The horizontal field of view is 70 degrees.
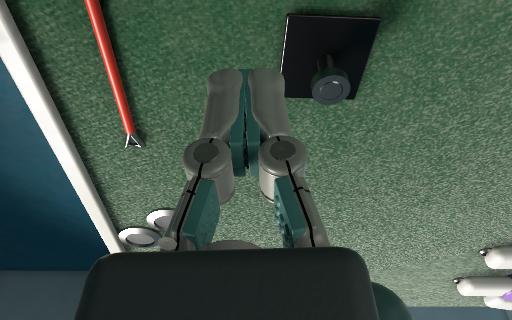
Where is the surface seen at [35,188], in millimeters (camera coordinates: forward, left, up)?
(1866, 1123, -145)

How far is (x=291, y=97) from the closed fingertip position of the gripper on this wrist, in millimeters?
302

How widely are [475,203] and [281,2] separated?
48.1cm

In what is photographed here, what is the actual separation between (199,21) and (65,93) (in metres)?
0.18

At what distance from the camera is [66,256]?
8.077ft

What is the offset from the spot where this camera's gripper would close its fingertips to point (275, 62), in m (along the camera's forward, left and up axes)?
(0.267, -0.024, 0.086)

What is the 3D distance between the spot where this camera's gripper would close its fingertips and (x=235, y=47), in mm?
271

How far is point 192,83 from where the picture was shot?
0.41 metres

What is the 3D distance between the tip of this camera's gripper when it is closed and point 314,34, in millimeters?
263

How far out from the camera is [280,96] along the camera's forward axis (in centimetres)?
11.1

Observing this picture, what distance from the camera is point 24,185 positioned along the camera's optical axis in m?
1.84

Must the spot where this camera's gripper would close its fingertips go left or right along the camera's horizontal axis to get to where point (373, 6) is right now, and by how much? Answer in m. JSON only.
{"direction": "right", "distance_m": 0.112}

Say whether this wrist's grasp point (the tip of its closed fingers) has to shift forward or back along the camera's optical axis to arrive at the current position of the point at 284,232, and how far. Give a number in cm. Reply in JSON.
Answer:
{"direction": "back", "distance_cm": 2.8}

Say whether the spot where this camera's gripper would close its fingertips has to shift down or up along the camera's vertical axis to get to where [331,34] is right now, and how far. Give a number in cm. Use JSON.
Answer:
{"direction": "up", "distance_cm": 10.4}

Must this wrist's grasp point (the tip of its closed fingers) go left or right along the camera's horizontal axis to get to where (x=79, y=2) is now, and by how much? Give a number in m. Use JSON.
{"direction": "left", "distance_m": 0.157}

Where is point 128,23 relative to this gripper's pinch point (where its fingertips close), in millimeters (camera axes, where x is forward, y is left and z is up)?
(231, 118, 113)

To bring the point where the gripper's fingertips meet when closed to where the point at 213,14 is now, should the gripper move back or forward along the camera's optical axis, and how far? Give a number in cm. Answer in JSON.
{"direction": "forward", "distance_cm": 22.5}

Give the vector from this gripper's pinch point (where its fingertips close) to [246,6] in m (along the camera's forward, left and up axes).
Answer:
(0.220, 0.006, 0.125)

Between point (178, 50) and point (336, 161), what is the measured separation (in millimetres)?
263

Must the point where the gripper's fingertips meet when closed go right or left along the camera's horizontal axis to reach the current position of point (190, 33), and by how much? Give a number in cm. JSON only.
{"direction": "left", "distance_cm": 6.1}
